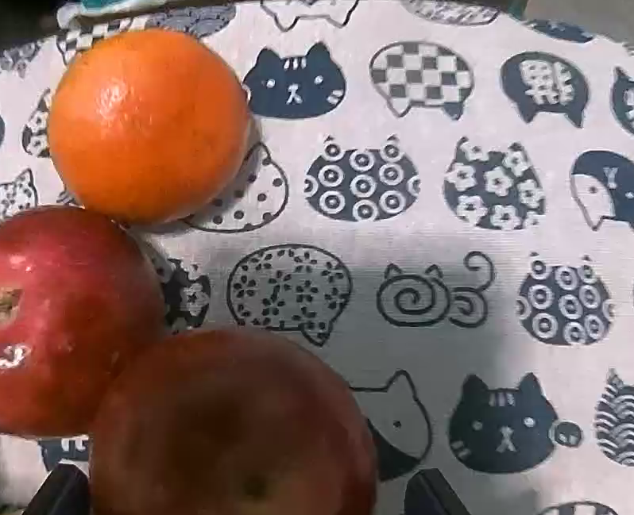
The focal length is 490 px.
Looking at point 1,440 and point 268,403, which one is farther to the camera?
point 1,440

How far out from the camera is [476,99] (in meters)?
0.18

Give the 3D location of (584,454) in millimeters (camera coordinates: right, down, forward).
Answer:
(95, 62, 141)

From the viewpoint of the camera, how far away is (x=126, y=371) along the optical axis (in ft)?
0.34

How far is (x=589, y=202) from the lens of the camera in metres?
0.17

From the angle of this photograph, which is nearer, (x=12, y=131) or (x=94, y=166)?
(x=94, y=166)

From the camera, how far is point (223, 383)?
96 millimetres

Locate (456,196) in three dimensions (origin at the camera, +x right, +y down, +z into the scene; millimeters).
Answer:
(51, -24, 176)

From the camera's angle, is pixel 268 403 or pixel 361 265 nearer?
pixel 268 403

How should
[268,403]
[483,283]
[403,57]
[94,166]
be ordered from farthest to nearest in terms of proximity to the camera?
[403,57] > [483,283] > [94,166] > [268,403]

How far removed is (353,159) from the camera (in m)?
0.18

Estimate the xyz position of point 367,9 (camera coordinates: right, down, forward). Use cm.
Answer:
(2.5, -10.7, 19.2)

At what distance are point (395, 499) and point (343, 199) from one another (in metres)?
0.10

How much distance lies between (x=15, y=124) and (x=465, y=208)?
196mm

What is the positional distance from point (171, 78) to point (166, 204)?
40 millimetres

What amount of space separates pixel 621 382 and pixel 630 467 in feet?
0.10

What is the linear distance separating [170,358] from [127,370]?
1.3cm

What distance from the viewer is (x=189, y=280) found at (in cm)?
16.9

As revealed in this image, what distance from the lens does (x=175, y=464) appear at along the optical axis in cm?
8.7

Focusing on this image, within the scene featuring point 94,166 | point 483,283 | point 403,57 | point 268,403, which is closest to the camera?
point 268,403

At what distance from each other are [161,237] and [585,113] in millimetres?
179

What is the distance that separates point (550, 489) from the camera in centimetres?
13.7

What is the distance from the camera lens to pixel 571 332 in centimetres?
15.7
